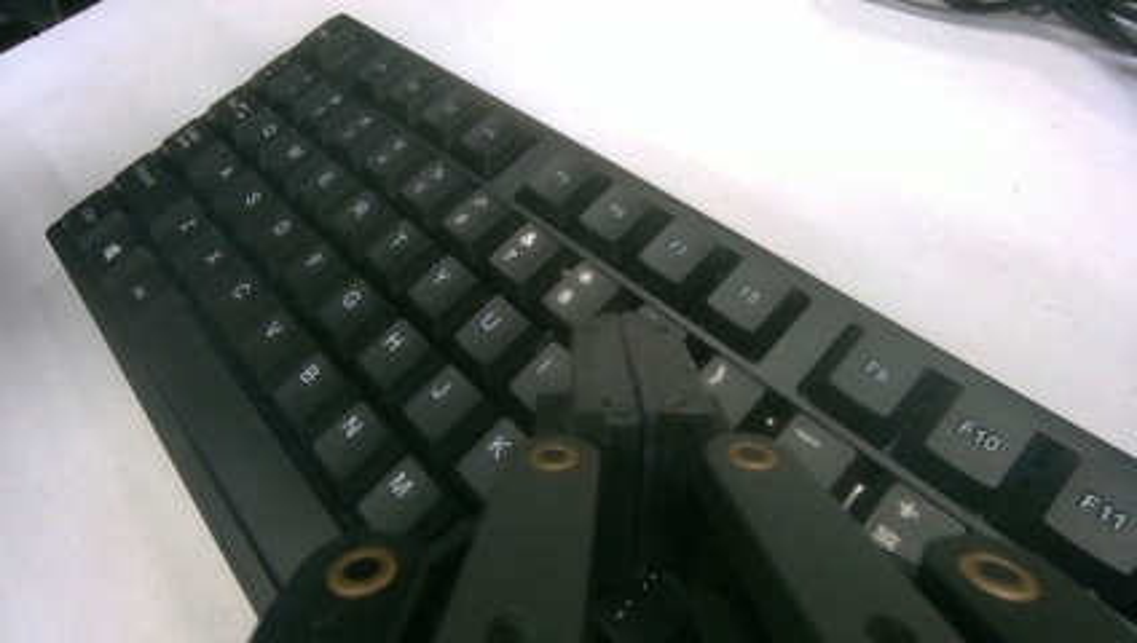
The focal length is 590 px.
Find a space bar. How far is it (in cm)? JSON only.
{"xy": [282, 515], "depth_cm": 12.0}
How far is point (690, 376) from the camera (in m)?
0.082
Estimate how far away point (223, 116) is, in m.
0.195
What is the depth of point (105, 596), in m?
0.138
